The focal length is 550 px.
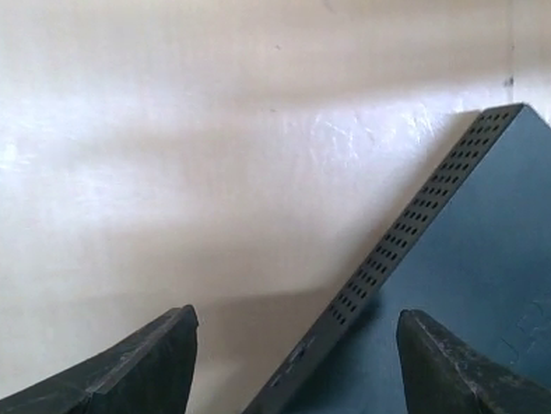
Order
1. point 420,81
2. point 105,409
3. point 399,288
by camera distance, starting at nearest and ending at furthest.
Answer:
point 105,409, point 399,288, point 420,81

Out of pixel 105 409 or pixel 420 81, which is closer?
pixel 105 409

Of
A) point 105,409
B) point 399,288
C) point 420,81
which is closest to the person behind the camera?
point 105,409

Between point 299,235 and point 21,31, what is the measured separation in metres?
0.10

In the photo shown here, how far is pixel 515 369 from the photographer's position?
0.536ft

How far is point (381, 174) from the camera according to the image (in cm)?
17.8

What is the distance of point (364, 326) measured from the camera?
0.16 m

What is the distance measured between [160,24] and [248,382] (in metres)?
0.11

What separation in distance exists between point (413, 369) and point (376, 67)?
96 millimetres

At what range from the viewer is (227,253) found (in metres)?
0.17

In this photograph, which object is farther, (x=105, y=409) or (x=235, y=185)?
(x=235, y=185)

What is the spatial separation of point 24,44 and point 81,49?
0.59 inches

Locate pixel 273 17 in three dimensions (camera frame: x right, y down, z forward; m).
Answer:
(0.000, -0.056, 0.170)

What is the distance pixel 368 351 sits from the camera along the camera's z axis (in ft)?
0.52

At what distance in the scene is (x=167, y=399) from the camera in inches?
4.87

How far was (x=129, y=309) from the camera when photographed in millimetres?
170

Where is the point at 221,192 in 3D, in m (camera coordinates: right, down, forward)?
(-0.016, -0.004, 0.172)

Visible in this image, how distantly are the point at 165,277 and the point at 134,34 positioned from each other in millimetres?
71

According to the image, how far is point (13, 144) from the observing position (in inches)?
6.38

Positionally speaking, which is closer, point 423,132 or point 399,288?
point 399,288

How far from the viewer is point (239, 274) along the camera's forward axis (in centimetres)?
17.5

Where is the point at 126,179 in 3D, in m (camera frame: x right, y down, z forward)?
(-0.044, -0.008, 0.167)

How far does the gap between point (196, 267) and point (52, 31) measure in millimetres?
78
